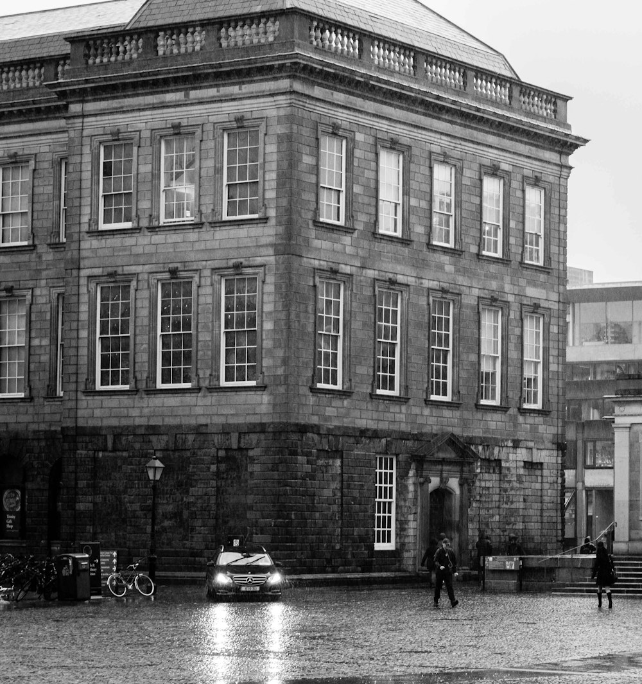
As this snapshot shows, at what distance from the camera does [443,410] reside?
5588cm

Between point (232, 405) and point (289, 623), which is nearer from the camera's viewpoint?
point (289, 623)

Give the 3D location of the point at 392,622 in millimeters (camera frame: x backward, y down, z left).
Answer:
(-35156, 5562, -1419)

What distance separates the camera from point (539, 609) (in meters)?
40.9

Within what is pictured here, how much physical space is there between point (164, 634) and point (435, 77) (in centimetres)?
2876

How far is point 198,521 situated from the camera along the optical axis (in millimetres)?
50562

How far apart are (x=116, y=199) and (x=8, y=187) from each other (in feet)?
18.3

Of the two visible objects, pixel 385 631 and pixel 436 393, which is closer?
pixel 385 631

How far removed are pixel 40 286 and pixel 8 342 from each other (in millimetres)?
2099

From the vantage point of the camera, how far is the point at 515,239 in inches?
2327

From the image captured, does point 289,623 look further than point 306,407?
No

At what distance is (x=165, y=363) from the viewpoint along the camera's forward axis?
171 feet

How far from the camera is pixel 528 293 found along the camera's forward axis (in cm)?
5962

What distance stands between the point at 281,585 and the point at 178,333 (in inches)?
386

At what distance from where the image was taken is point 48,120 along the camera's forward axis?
56281 mm

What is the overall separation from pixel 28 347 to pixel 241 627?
981 inches

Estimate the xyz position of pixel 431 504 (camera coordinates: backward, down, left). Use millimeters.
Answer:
(-55812, 5112, -3465)

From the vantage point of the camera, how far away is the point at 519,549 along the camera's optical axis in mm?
56219

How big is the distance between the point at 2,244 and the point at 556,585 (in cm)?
2082

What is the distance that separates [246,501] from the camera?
49812 mm

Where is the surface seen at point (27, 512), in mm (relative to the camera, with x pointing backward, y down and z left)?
(-55906, 5363, 9239)
